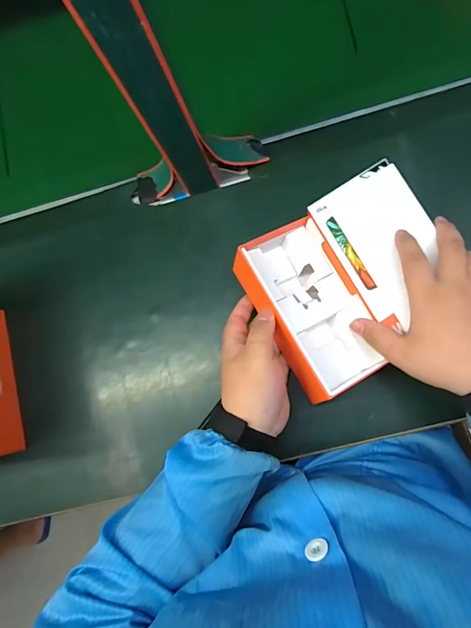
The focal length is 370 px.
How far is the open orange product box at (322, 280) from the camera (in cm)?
41.5
